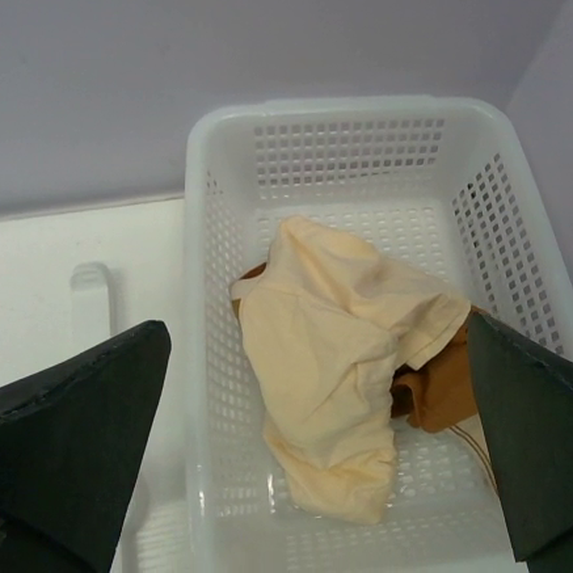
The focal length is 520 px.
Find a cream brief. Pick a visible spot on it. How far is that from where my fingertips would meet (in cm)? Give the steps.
Where the fingertips would meet: pixel (316, 329), depth ≈ 14.9 cm
Cream brief: pixel (332, 363), depth ≈ 33.7 cm
Forward = object depth − fingertip depth = 33.7 − 14.9 = 18.8 cm
Right of the fingertips ≈ 0.4 cm
Down from the fingertips ≈ 4.7 cm
Straight-line distance = √(forward² + right² + down²) = √(18.8² + 0.4² + 4.7²) = 19.4 cm
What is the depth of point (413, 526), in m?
0.378
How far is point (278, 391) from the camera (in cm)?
34.6
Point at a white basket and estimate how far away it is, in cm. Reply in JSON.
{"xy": [345, 154], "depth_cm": 46.0}
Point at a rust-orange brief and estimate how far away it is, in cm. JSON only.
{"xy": [443, 396], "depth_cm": 35.3}
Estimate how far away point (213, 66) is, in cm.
37.2
